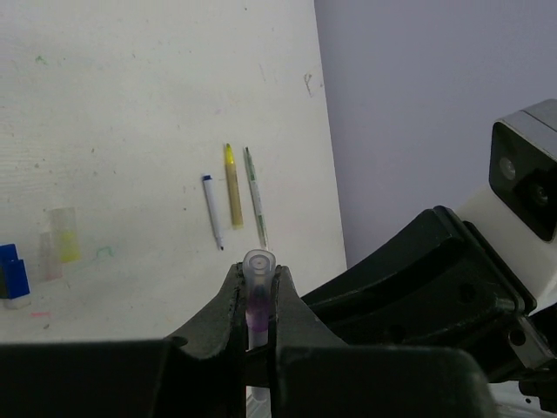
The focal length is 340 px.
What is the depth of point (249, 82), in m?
0.474
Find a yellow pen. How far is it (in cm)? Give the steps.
Position in the image: (229, 161)
Endpoints: (228, 143), (238, 227)
Apparent size = sqrt((238 - 228)^2 + (227 - 143)^2) = 85 px
True size ≈ 10.3 cm
Distance from the camera = focal length * true size / apparent size = 340 * 10.3 / 85 = 41.2 cm
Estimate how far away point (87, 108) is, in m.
0.267
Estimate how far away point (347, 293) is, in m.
0.161
